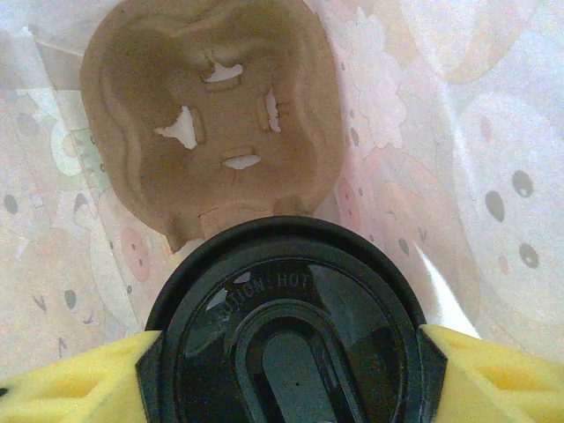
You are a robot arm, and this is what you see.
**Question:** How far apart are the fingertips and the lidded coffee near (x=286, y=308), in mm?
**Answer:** 15 mm.

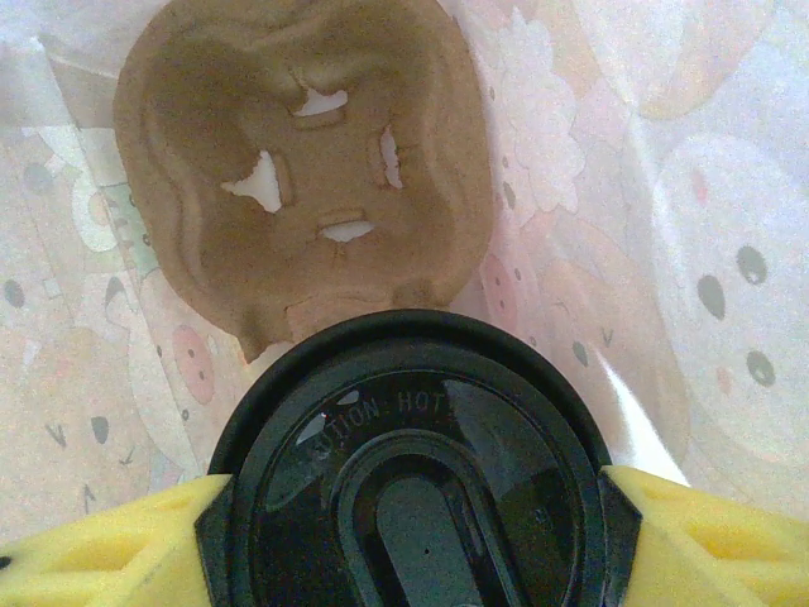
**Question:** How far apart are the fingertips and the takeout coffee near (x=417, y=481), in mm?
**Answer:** 9 mm.

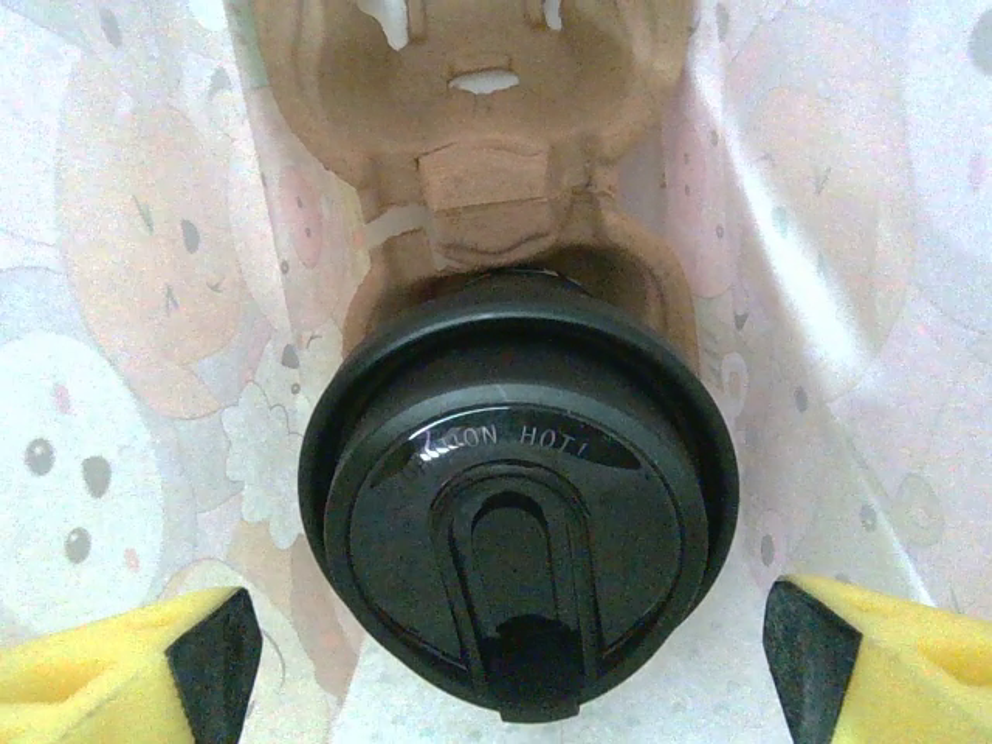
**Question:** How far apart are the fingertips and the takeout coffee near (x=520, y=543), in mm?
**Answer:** 15 mm.

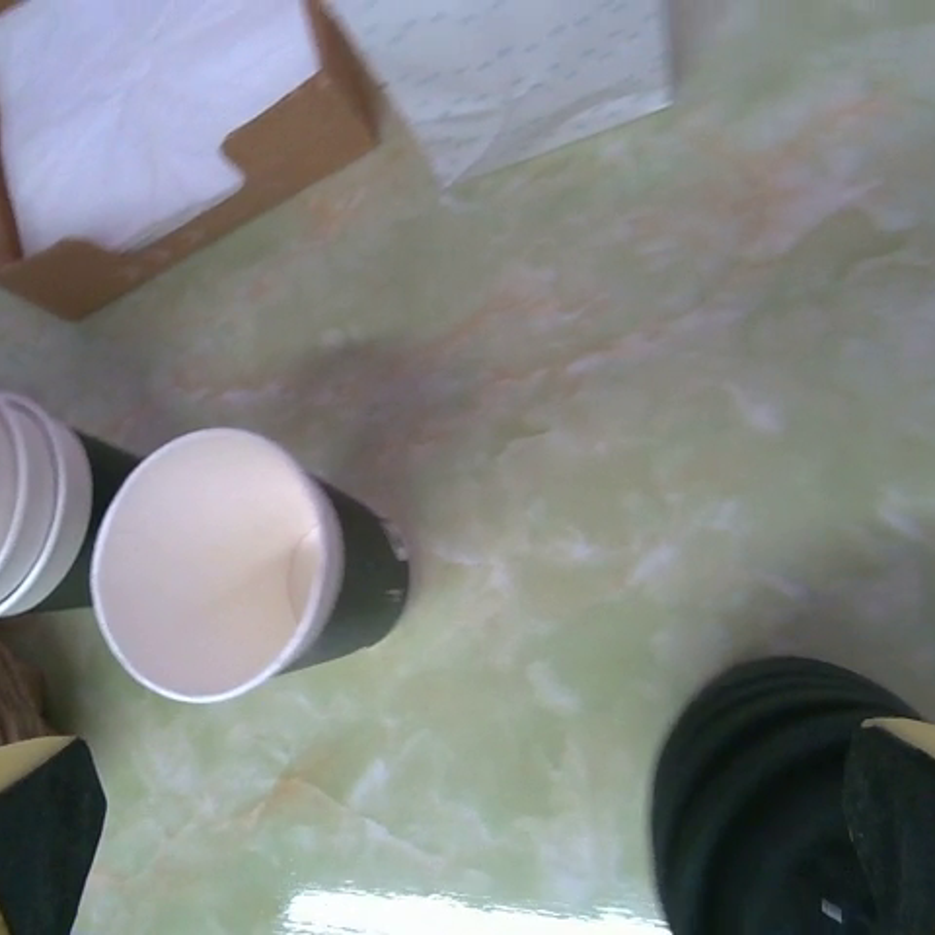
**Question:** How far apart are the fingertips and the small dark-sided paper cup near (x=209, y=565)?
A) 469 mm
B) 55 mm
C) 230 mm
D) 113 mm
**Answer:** C)

